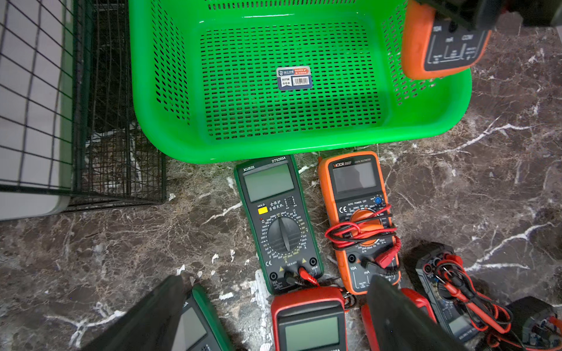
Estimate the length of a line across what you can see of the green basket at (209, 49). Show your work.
Physical size ≈ 36.7 cm
Edge pixels: (133, 81), (471, 81)
Size in the image = 471 - 133 = 338 px
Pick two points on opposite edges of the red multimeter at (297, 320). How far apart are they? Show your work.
Physical size ≈ 8.3 cm
Edge pixels: (272, 322), (344, 318)
Size in the image = √((344 - 272)² + (322 - 318)²) = 72 px
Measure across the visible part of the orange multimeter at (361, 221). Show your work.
Physical size ≈ 8.4 cm
Edge pixels: (326, 231), (390, 214)
Size in the image = √((390 - 326)² + (231 - 214)²) = 66 px
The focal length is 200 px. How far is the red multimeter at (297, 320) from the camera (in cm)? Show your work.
Distance from the camera = focal length · physical size / size in the image = 200 · 8.3 / 72 = 23.1 cm
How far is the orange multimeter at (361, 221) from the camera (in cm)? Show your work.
Distance from the camera = focal length · physical size / size in the image = 200 · 8.4 / 66 = 25.5 cm
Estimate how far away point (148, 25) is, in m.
0.21
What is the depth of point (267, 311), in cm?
27.5
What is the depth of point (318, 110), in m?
0.31
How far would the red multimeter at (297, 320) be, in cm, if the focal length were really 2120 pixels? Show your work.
Distance from the camera = focal length · physical size / size in the image = 2120 · 8.3 / 72 = 244.4 cm
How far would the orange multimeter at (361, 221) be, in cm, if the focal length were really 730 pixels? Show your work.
Distance from the camera = focal length · physical size / size in the image = 730 · 8.4 / 66 = 92.9 cm
